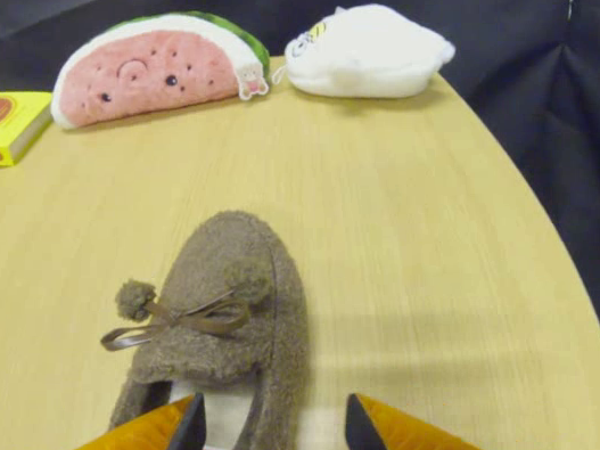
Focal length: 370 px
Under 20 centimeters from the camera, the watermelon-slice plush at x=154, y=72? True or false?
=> false
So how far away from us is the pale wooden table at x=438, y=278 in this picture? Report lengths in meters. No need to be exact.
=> 0.24 meters
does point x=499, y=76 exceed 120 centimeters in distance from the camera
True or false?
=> false
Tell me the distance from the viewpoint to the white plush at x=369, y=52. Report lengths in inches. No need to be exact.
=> 15 inches
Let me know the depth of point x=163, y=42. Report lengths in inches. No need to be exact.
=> 15 inches
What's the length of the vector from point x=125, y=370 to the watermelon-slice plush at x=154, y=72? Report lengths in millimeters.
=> 391 millimeters
